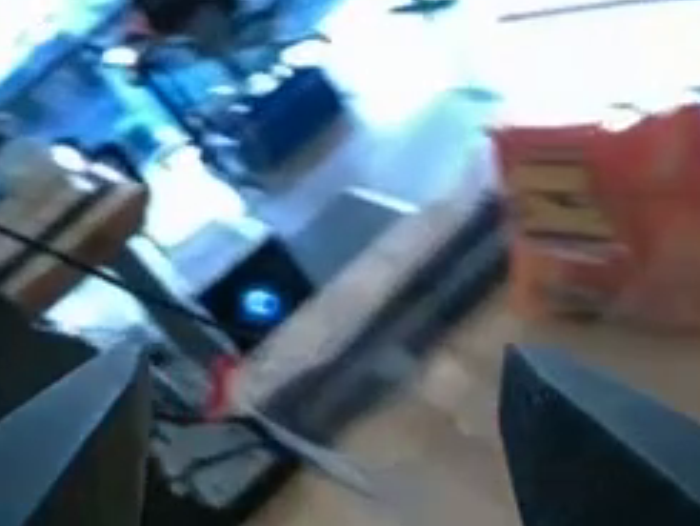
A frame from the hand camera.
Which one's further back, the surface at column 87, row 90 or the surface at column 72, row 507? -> the surface at column 87, row 90
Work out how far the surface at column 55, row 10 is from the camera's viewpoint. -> about 3.69 meters
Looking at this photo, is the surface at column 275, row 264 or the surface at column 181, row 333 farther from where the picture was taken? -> the surface at column 275, row 264
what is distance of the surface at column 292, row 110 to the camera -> about 4.06 meters
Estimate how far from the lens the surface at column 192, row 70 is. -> about 3.93 meters
